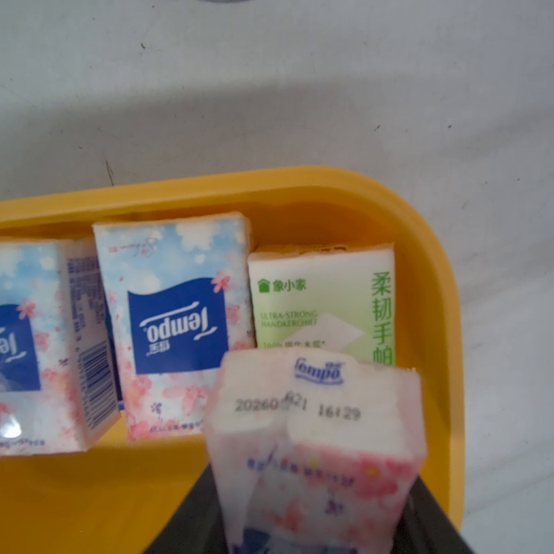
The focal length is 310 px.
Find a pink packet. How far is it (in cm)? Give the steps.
Pixel: (318, 432)
Edge pixels: (207, 450), (426, 450)
Apparent size = 426 - 207 = 219 px
Real size: about 4.6 cm
Distance = focal length * real size / apparent size = 310 * 4.6 / 219 = 6.5 cm
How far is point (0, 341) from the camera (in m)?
0.11
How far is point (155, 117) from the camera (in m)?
0.15
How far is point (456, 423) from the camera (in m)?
0.11
